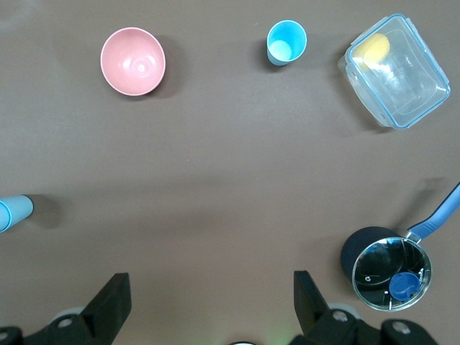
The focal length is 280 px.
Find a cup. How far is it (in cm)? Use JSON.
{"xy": [16, 208], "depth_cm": 60.8}
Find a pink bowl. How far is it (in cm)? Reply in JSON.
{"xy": [133, 61], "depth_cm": 60.2}
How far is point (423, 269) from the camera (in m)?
0.595
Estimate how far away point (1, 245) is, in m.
0.686
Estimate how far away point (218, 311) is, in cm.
70.6
